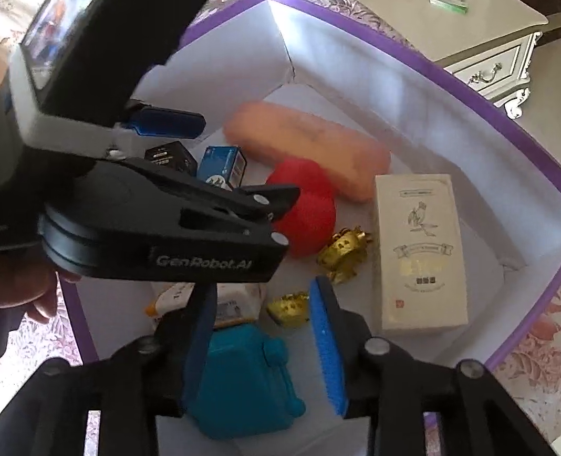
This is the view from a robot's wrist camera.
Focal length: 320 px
Q1. Report the depth value at point 166,3.
A1. Close to 61 millimetres.

Q2. Work out how far point 436,172 is from the camera's viewpoint.
A2. 216 millimetres from the camera.

Q3. Please report the distance between the lens and point 393,35.
A3. Close to 316 millimetres.

Q4. please estimate depth for point 168,238
A4. 87 millimetres, roughly.

